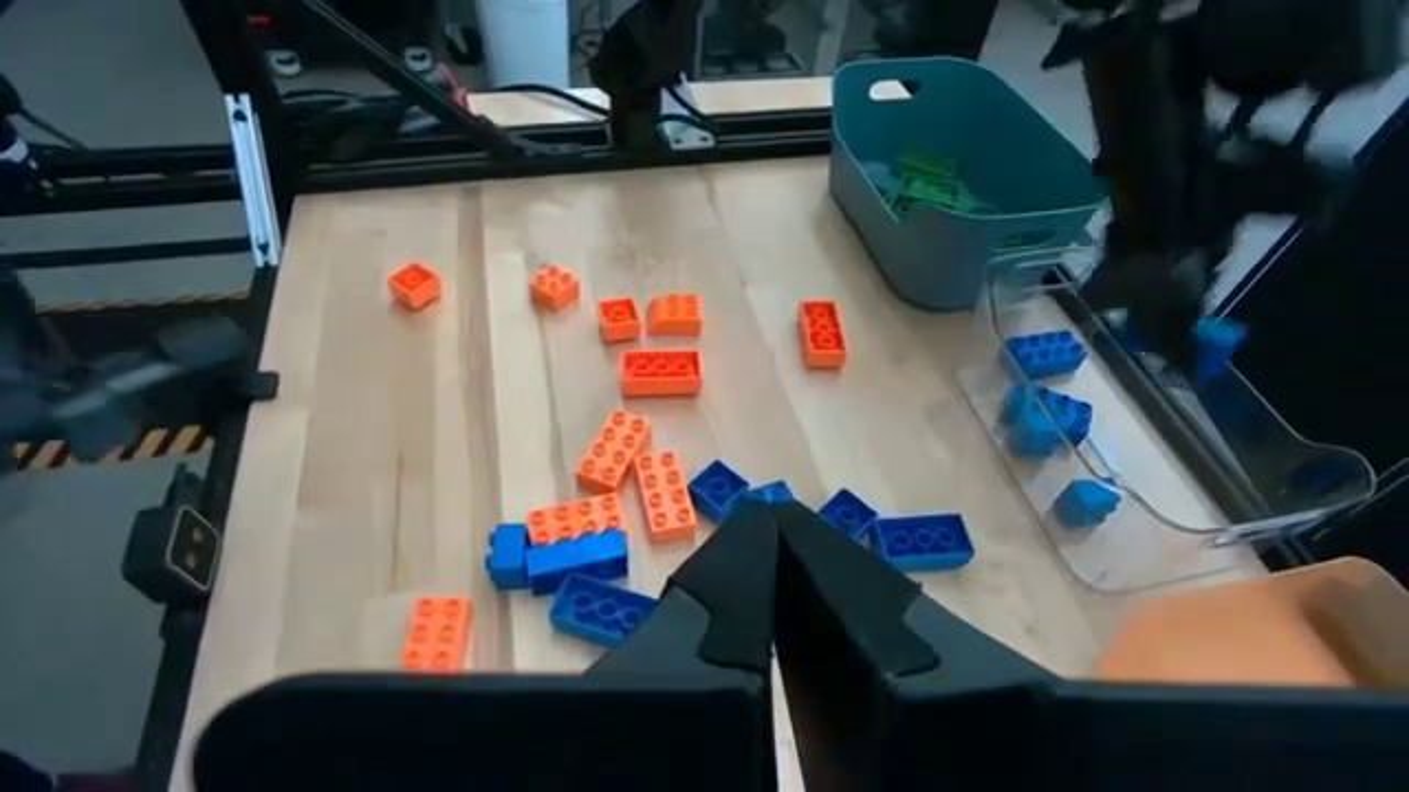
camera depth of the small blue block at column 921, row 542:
19.3 in
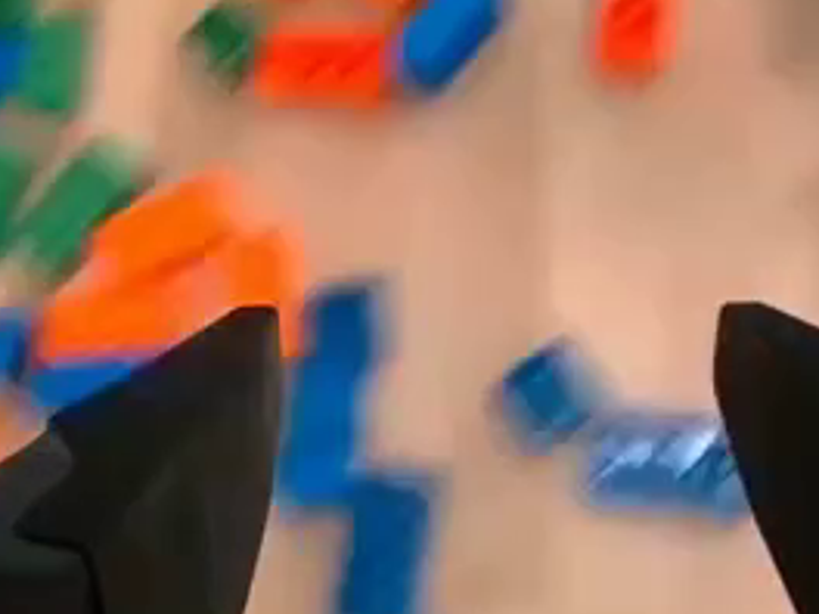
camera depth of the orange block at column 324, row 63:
19.1 in
